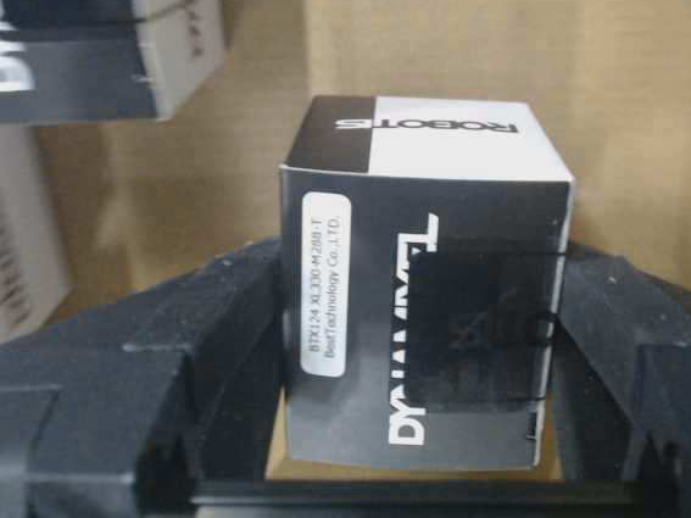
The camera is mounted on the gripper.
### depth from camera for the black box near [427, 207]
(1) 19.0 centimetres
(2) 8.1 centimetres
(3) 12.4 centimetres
(3) 12.4 centimetres

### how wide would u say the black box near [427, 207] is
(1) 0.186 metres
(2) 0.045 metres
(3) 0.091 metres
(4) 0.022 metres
(2) 0.045 metres

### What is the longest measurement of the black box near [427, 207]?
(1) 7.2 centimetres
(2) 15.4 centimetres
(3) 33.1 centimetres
(1) 7.2 centimetres

